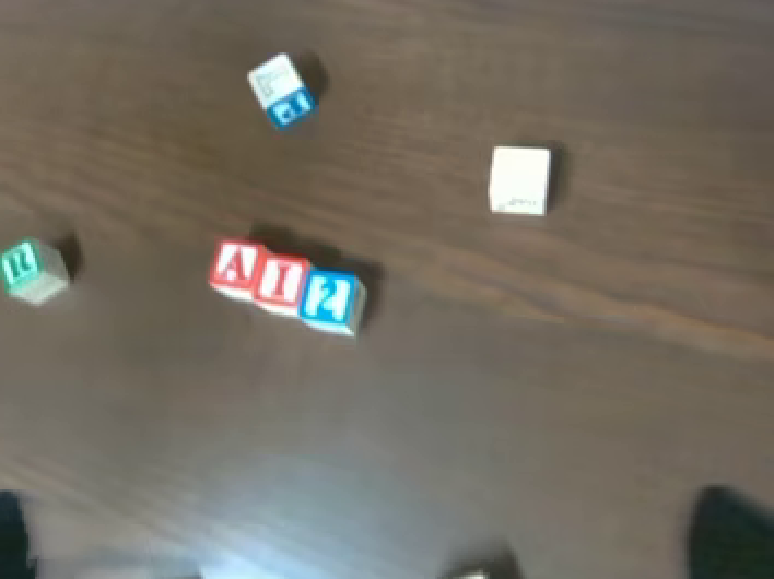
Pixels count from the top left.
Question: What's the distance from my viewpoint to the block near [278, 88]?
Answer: That's 45.0 centimetres.

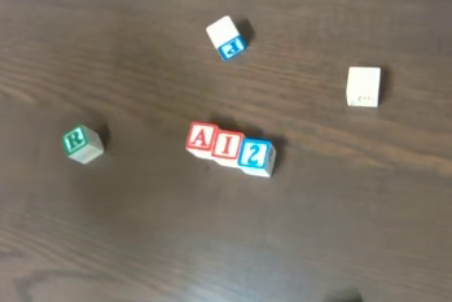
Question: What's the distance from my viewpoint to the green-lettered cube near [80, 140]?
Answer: That's 46.9 centimetres.

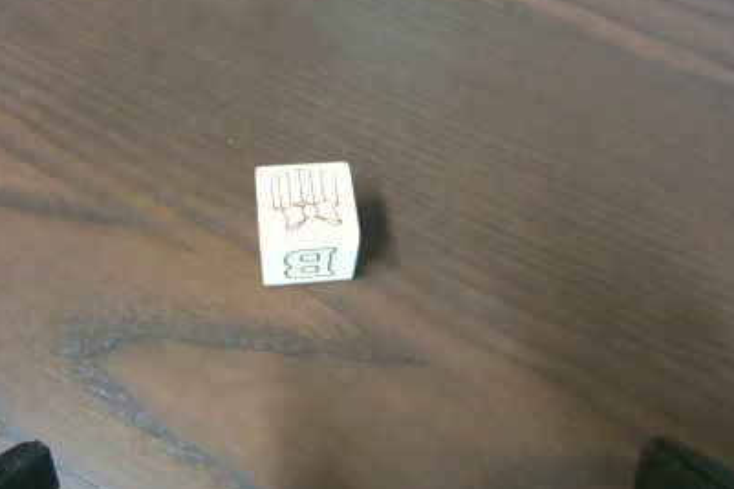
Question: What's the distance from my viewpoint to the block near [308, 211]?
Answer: That's 18.3 centimetres.

